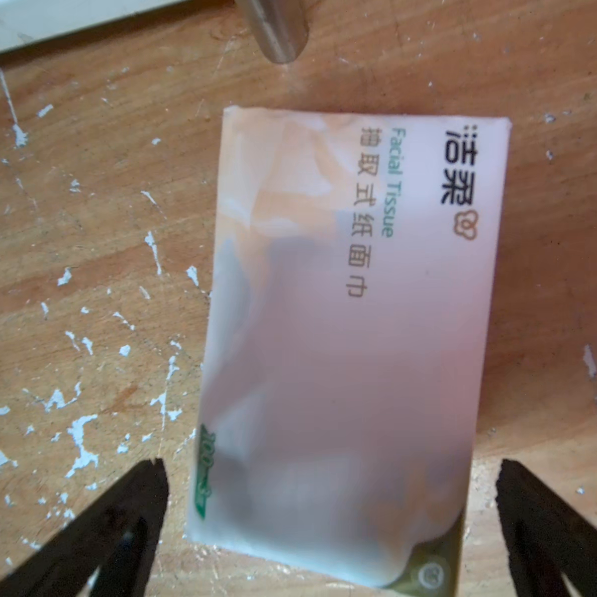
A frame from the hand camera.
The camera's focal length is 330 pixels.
How much must you move, and which ways, to put your fingers on the white tissue pack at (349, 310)? Use a full sentence.
Answer:
Getting the fingertips onto the white tissue pack requires moving 0.3cm to the right, 4.0cm up and 2.2cm forward.
